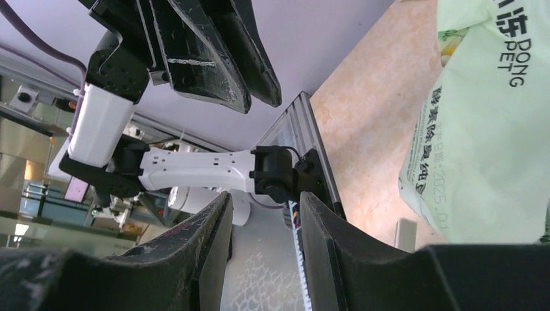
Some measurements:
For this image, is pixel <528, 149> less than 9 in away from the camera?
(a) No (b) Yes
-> (b) Yes
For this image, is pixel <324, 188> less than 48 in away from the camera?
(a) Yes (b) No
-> (a) Yes
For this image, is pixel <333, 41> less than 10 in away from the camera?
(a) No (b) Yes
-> (a) No
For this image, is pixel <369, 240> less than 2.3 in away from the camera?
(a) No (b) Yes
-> (a) No
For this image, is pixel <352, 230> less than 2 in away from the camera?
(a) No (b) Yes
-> (a) No
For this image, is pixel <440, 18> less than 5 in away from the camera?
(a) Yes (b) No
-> (b) No
